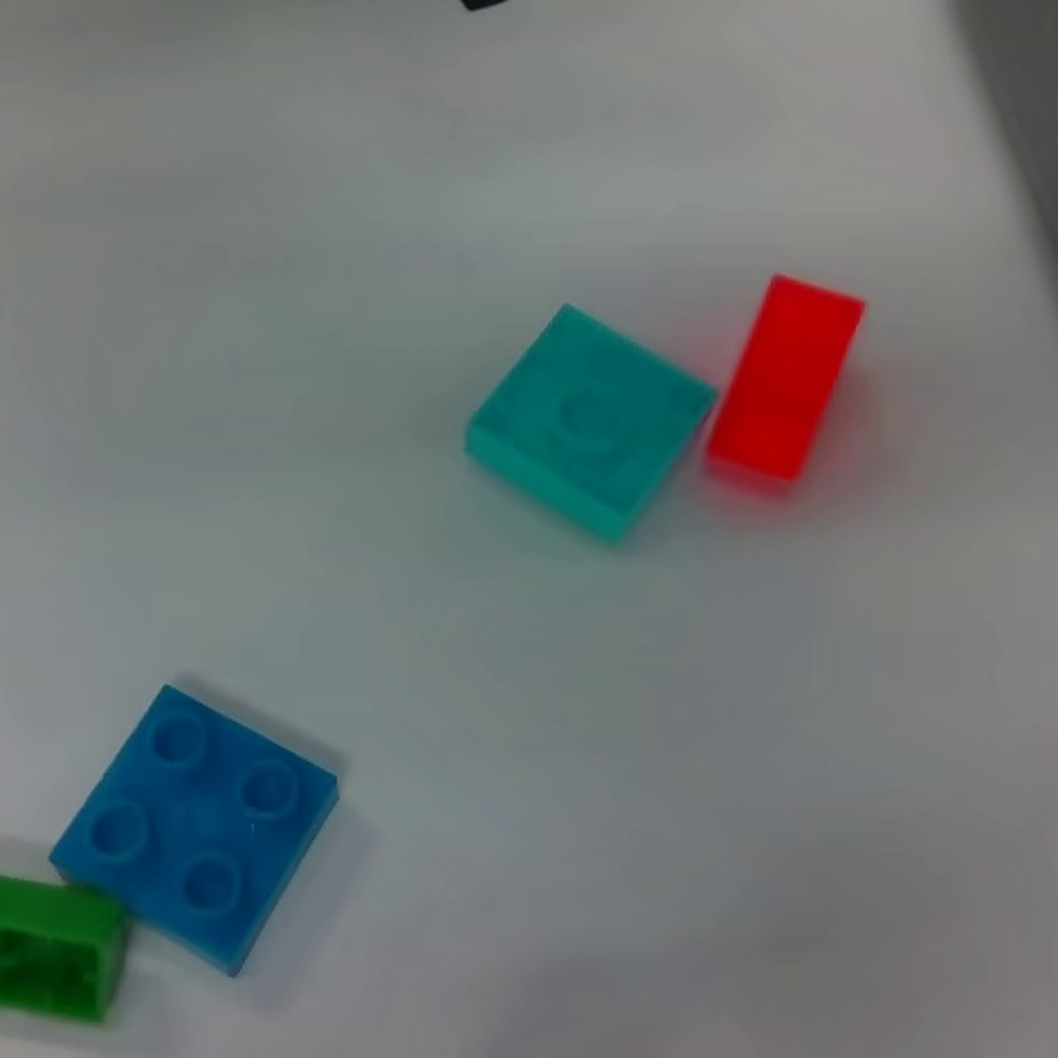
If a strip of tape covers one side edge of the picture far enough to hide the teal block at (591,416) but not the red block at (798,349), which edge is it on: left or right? left
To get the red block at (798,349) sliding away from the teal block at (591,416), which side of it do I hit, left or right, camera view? left
